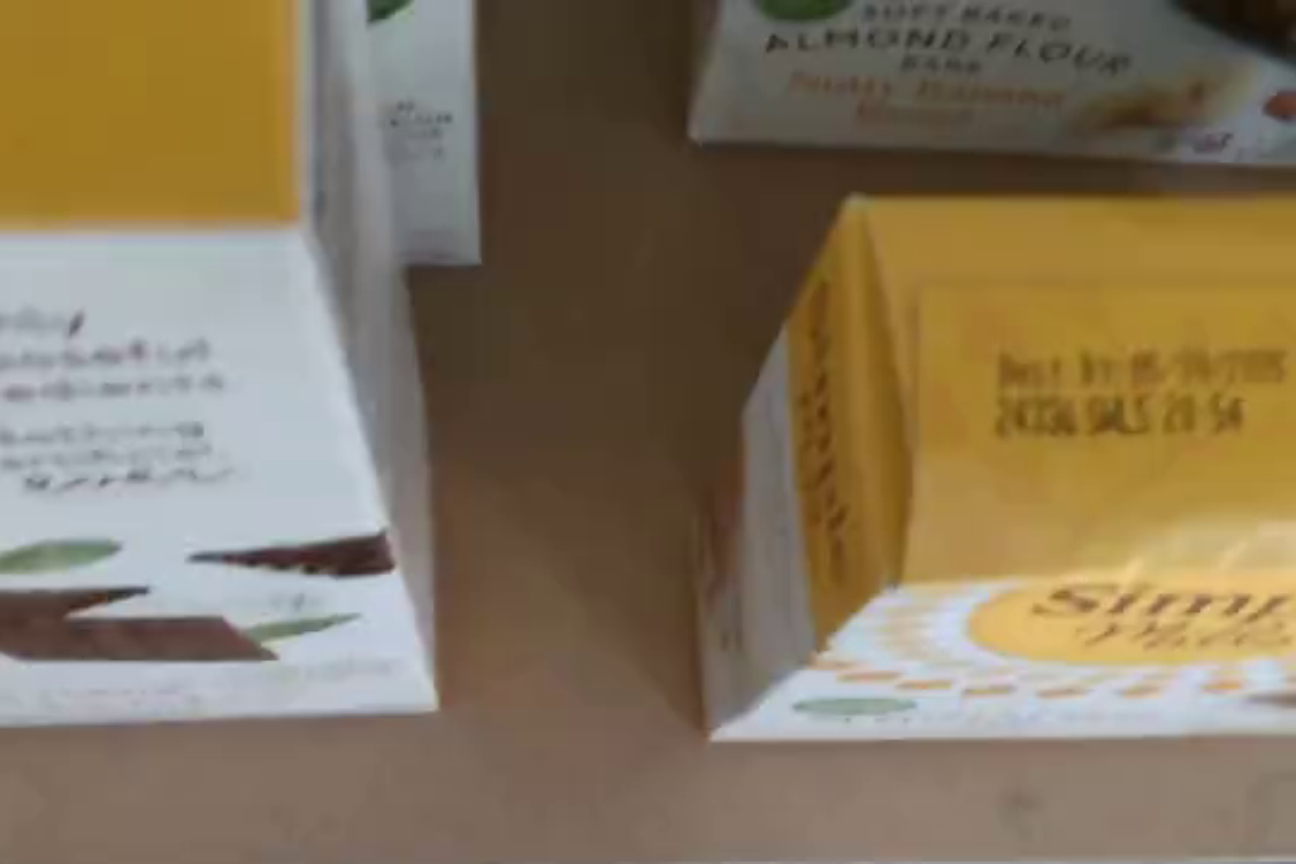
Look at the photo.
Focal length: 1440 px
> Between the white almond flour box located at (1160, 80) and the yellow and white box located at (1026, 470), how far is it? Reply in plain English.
Somewhere around 17.5cm.
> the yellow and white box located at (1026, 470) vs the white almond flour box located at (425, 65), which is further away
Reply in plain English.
The white almond flour box.
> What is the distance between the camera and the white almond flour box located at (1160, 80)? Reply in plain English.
I'd say 28.5cm.
